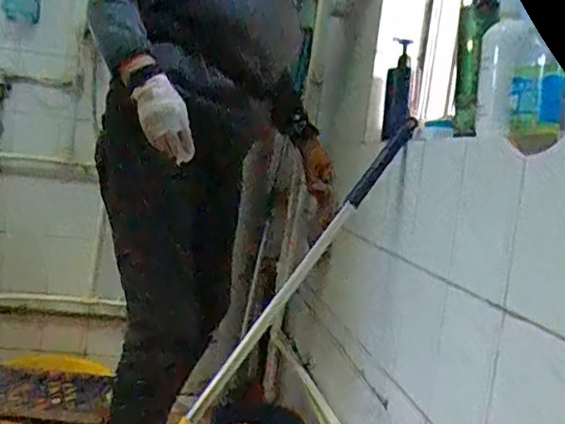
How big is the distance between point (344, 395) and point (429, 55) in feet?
2.49

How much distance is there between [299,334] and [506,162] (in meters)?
1.02

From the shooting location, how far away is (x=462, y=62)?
0.92m

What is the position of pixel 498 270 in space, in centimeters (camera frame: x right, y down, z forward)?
(26.4, 7.1, 75.5)

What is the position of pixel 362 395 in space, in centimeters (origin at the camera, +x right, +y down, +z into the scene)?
(15.7, 36.2, 119.7)

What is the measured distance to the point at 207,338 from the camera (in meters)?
1.53

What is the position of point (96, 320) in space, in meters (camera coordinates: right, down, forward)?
(-0.651, 0.379, 2.084)

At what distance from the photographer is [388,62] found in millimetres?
1293

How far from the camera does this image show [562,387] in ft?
1.98

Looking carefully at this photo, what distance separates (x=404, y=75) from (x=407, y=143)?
0.30 m

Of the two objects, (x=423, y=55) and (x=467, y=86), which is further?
(x=423, y=55)

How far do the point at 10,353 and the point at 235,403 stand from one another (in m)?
0.82

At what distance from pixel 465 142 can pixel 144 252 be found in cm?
76.2

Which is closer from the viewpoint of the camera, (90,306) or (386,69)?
(386,69)

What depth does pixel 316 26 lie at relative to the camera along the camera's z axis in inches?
69.79

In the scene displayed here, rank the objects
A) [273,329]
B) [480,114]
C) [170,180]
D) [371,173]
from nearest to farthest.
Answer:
1. [480,114]
2. [371,173]
3. [170,180]
4. [273,329]

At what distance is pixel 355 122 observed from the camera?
1.41 m

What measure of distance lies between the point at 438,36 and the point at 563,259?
0.86 meters

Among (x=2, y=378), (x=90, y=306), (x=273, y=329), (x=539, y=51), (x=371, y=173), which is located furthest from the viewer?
(x=90, y=306)

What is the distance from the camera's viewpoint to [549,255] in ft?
2.13

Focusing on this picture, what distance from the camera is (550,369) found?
0.62 meters

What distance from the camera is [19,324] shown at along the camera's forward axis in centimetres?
197.9

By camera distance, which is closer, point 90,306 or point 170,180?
point 170,180
